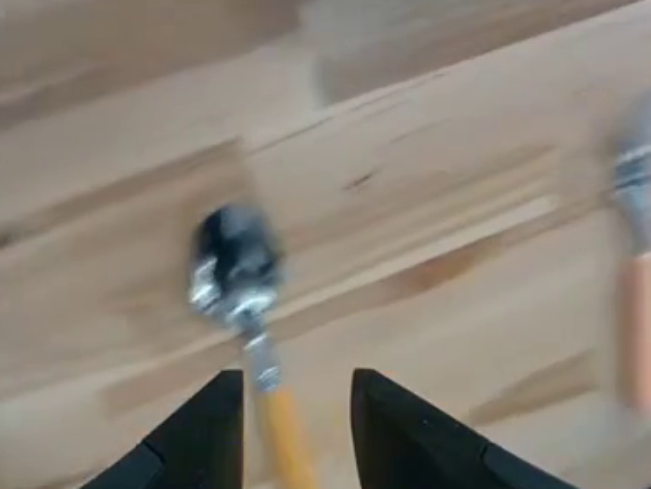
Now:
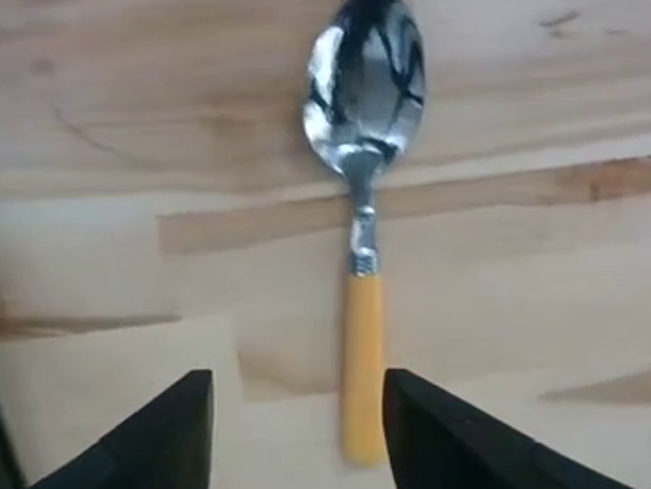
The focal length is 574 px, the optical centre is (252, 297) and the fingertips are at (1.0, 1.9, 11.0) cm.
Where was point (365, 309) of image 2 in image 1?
[280, 411]
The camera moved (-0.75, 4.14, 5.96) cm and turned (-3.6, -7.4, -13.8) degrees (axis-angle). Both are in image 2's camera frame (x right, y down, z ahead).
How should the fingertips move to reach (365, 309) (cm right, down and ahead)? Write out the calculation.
In image 1: (280, 411)
Lens distortion: small
Corrected for the turn = (280, 411) rotated by (3.6, 7.4, 13.8) degrees = (330, 388)
Disparity in y = 388 − 309 = 79 px
Pixels from centre = 388 − 297 = 91 px
Depth = (focal length × move down − pixels from centre × move ahead) ÷ disparity = (574 × 4.14 − 91 × 5.96) ÷ 79 = (2376.36 − 542.36) ÷ 79 = 1834 ÷ 79 = 23.2 cm
Right of the camera = (x − centre x) × depth ÷ focal length = (365 − 252) × 23.2 ÷ 574 = 4.6 cm
Down from the camera = (y − centre y) × depth ÷ focal length = (309 − 297) × 23.2 ÷ 574 = 0.5 cm
From the fingertips = (right, down, depth) − fingertips = (4.6, 0.5, 23.2) − (1.0, 1.9, 11.0) = (3.6, -1.4, 12.2) cm
Between the fingers? no
